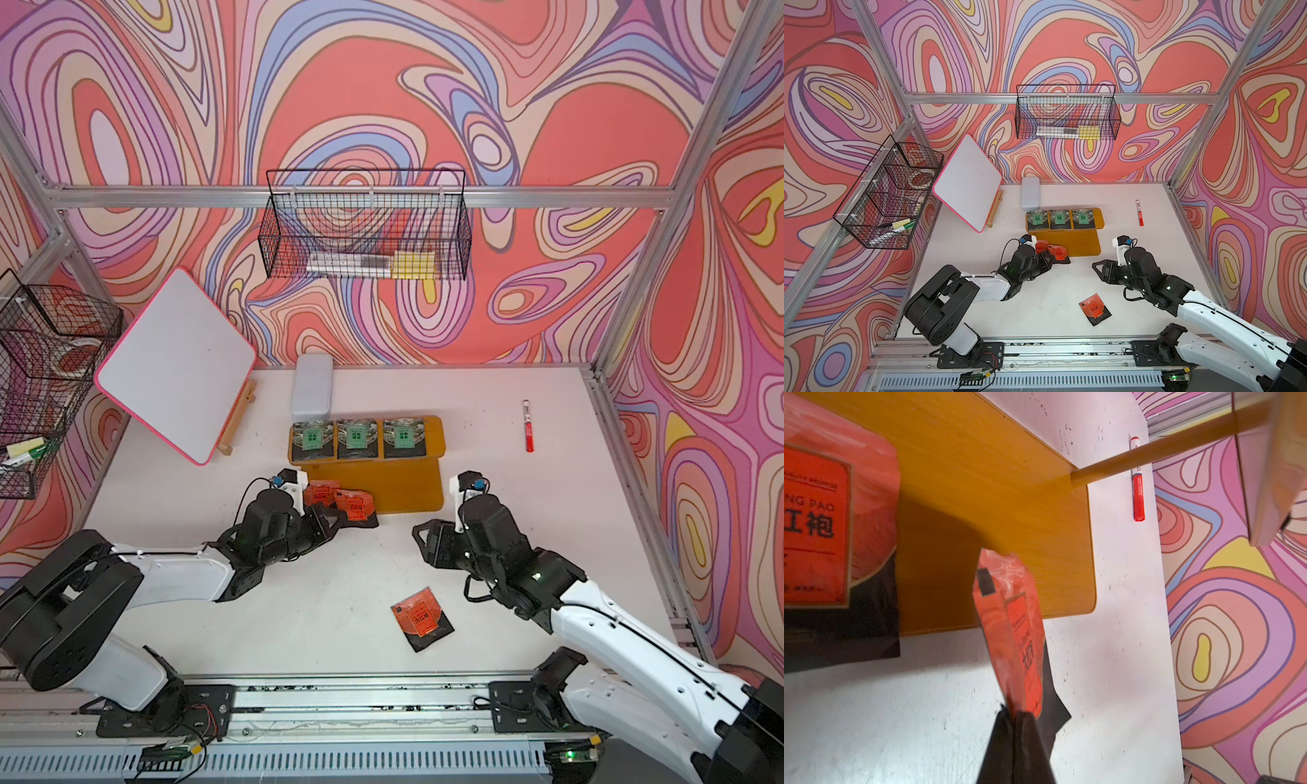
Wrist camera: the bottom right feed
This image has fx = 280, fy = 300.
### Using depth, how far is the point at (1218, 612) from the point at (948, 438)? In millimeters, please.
646 mm.

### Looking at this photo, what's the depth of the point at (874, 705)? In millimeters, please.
112 mm.

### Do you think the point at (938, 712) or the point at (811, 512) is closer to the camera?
The point at (811, 512).

